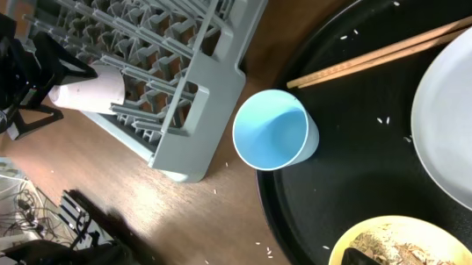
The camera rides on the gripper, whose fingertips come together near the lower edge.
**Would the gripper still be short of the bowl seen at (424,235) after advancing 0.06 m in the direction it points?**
yes

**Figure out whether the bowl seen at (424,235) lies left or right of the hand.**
right

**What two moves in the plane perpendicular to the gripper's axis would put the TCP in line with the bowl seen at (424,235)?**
0.168 m to the right and 0.095 m down

